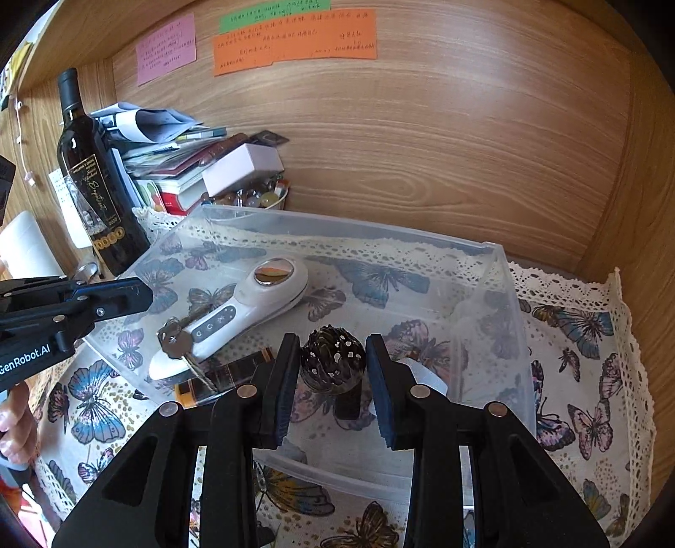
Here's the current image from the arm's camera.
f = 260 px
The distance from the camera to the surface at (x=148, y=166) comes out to 218 millimetres.
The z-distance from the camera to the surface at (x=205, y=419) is 67 millimetres.
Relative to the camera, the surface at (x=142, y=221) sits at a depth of 269 millimetres.
